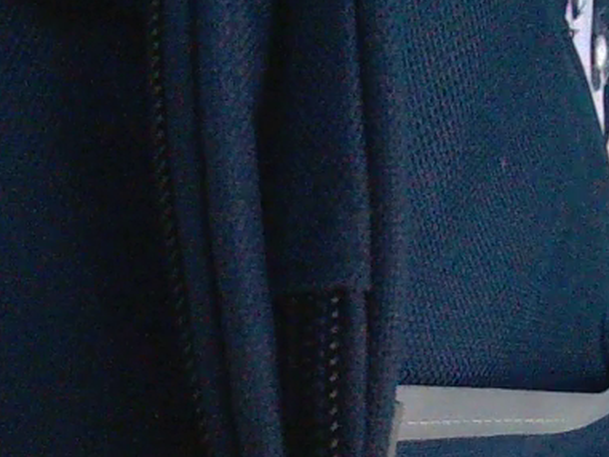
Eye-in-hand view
How much extra distance from the camera does the spot at pixel x=104, y=438 have compared with the spot at pixel x=250, y=224? 2.4 cm.
I need to know if the spot at pixel x=55, y=35 is closer than 5 cm to the camera. Return a boolean. False
How far would I have to move to get from the spot at pixel x=283, y=368 to the spot at pixel x=221, y=182 in a straight line? Looks like 2.1 cm.
How far does the spot at pixel x=342, y=7 sit from the spot at pixel x=250, y=224? Best guess: 2.8 cm.
Looking at this photo, what's the depth of the spot at pixel x=221, y=182? I'd say 6.5 cm.
Under 3 cm from the camera, the spot at pixel x=230, y=144? Return a boolean. False
distance from camera to the spot at pixel x=342, y=7? Around 7.3 cm.
Please determine how far apart the spot at pixel x=230, y=144 and the spot at pixel x=104, y=438 are. About 5.1 cm, straight-line.
